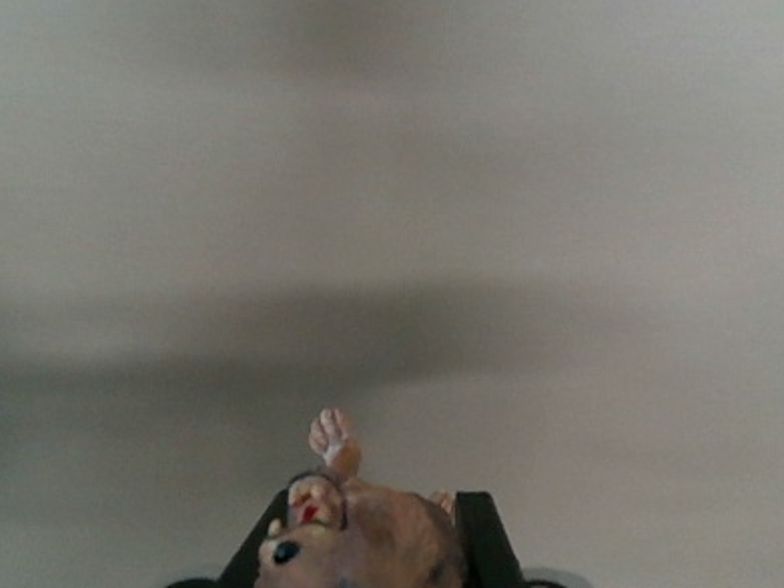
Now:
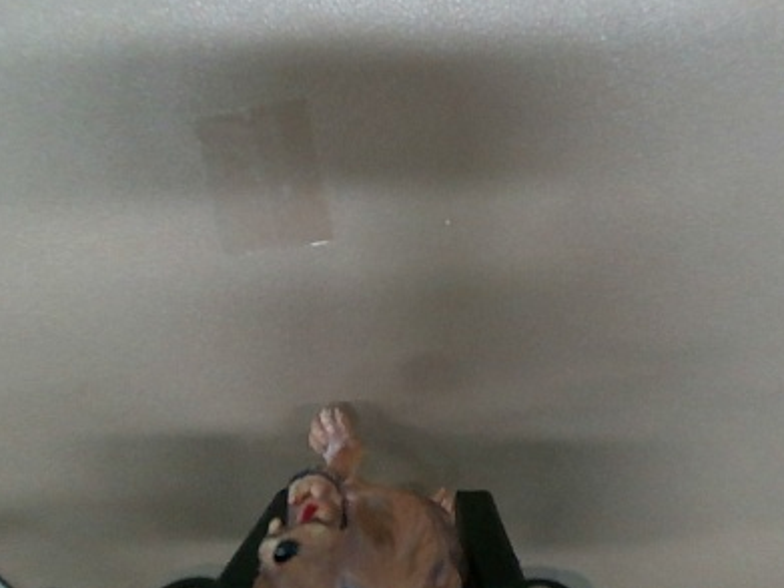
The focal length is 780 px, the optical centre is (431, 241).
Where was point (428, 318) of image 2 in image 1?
[181, 55]
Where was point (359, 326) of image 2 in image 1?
[125, 56]
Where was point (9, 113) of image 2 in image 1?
out of view
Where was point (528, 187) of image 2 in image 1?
out of view
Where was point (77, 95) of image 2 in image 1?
out of view
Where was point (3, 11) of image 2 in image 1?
out of view
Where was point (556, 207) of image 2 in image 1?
out of view
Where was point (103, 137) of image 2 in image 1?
out of view
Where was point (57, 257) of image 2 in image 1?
out of view
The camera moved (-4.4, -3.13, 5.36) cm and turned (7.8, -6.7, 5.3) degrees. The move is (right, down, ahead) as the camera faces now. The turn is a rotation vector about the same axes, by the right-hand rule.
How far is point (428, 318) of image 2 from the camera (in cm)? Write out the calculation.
Same point in image 1: (181, 55)
Lens distortion: small
With the camera's turn undone = (181, 55) rotated by (-7.8, 6.7, -5.3) degrees = (272, 187)
Disparity in x = 272 - 428 = -156 px
Pixels from centre = 272 - 431 = -159 px
Depth = (focal length * move right - pixels from centre * move ahead) / disparity = (780 * (-4.4) - (-159) * 5.36) / (-156) = (-3432 - (-852.24)) / (-156) = -2579.76 / (-156) = 16.5 cm
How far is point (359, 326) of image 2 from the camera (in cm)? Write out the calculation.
Same point in image 1: (125, 56)
Lens distortion: small
With the camera's turn undone = (125, 56) rotated by (-7.8, 6.7, -5.3) degrees = (221, 193)
Disparity in x = 221 - 359 = -138 px
Pixels from centre = 221 - 431 = -210 px
Depth = (focal length * move right - pixels from centre * move ahead) / disparity = (780 * (-4.4) - (-210) * 5.36) / (-138) = (-3432 - (-1125.6)) / (-138) = -2306.4 / (-138) = 16.7 cm
